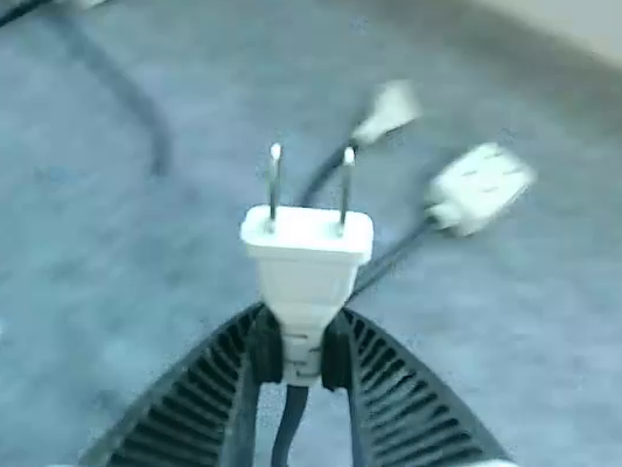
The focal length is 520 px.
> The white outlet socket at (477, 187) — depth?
About 0.15 metres
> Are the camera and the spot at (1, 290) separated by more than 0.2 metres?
No
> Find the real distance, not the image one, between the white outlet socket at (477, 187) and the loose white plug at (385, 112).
About 0.03 metres
